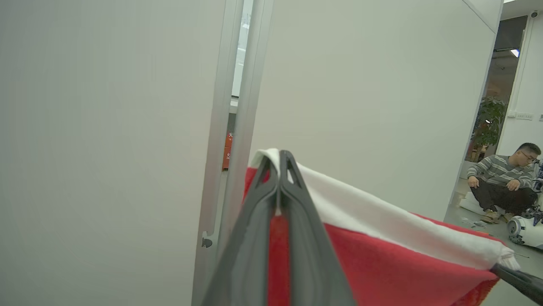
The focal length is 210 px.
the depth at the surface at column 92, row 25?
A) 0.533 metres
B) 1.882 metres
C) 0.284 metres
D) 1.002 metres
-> C
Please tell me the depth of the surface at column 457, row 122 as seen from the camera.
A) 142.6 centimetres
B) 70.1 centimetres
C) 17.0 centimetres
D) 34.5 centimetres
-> B
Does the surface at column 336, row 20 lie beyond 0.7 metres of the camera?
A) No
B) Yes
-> A
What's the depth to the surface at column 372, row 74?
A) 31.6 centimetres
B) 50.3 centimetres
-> B
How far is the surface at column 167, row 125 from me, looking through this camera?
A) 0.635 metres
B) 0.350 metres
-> B
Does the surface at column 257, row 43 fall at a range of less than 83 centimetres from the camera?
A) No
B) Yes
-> B
